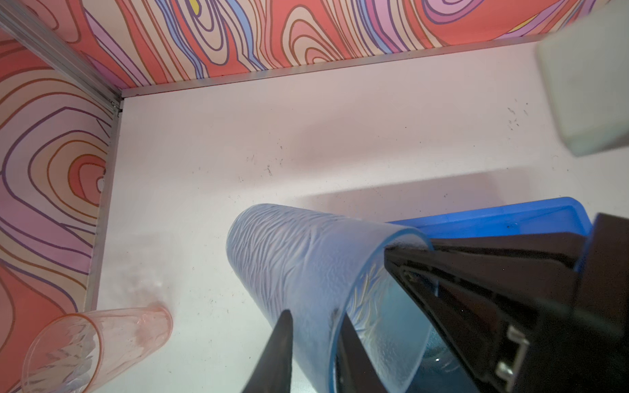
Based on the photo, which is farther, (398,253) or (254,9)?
(254,9)

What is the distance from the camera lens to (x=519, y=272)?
8.6cm

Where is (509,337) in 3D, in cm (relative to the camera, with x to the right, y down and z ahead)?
(7.7, 5.2, 9.0)

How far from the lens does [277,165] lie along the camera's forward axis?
0.443 meters

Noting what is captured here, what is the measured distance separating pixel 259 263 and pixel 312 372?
63mm

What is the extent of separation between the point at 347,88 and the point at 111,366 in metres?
0.544

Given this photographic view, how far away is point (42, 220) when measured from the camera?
1.252ft

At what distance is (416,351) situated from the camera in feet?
0.469

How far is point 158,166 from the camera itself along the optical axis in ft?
1.479

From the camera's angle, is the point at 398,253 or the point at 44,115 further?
the point at 44,115

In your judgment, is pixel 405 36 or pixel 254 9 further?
pixel 405 36

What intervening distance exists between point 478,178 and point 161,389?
622mm

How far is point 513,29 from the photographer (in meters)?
0.516

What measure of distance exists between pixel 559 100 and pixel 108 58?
92.3 centimetres

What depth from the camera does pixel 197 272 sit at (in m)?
0.392

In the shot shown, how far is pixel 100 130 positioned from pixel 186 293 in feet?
1.334

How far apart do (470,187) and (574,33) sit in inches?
17.72

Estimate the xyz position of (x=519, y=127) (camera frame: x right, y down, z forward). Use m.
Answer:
(0.404, -0.127, 0.449)

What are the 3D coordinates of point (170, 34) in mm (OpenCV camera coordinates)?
(-277, -292, 436)

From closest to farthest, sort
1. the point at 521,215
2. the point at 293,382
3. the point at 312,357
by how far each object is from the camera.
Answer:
the point at 312,357, the point at 521,215, the point at 293,382

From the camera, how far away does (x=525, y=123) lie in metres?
0.451

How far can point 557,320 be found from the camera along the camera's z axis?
2.77 inches

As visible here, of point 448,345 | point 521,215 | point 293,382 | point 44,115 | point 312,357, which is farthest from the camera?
point 44,115
